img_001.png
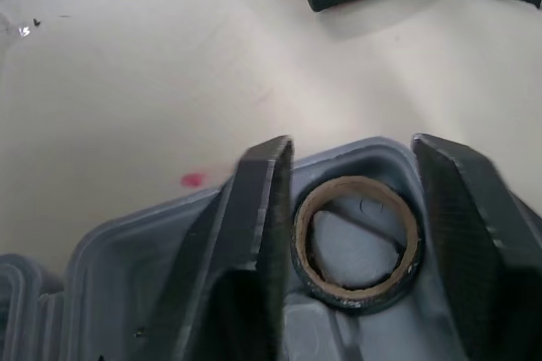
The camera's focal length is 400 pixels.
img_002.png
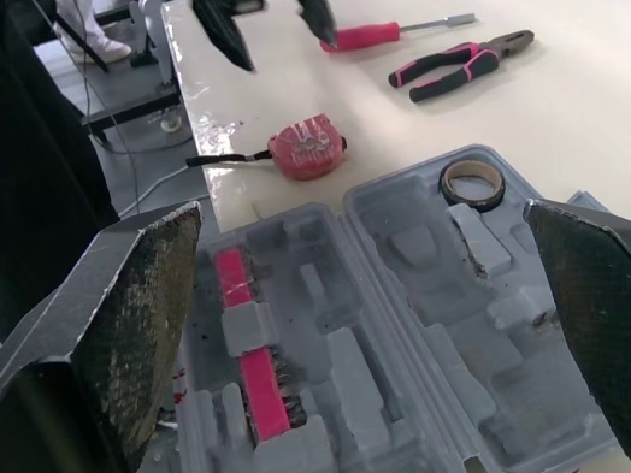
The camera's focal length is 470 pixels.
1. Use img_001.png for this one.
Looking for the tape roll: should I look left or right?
Right
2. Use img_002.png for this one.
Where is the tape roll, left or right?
Right
